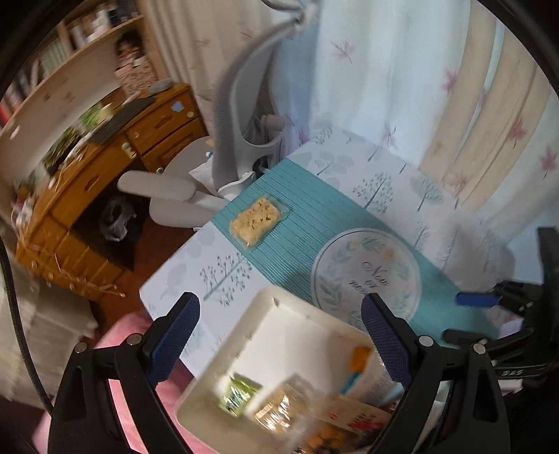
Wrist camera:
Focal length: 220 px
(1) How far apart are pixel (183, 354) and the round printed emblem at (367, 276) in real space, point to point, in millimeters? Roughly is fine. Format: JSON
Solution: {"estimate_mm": 347}
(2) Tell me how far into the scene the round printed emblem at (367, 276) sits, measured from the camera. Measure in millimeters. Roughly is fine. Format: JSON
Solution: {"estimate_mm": 345}
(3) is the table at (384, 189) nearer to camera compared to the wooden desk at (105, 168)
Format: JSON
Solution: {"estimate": true}
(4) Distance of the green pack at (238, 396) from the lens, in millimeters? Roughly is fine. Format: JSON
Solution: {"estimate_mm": 256}
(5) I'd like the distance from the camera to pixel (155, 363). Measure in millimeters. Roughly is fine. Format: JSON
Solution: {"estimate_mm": 61}
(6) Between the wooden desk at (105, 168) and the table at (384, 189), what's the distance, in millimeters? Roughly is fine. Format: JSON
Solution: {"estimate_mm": 1013}
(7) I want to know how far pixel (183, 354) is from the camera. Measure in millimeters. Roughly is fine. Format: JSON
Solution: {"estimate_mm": 307}
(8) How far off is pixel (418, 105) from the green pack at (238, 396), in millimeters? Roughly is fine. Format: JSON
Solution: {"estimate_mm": 638}
